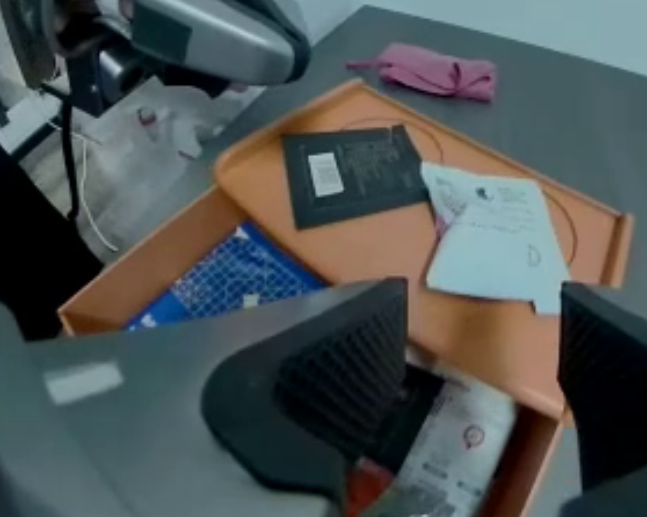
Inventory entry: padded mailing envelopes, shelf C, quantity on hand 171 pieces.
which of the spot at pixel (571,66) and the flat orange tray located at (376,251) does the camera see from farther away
The spot at pixel (571,66)
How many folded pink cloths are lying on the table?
Just one
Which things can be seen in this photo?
An orange box with a tray or lid across it, several flat packets, a folded pink cloth, a grey table and parts of a robot are in view.
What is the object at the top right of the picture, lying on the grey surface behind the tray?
A folded pink cloth
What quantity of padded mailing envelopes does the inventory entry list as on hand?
The entry lists 171 pieces on hand.
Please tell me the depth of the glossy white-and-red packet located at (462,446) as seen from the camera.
0.191 metres
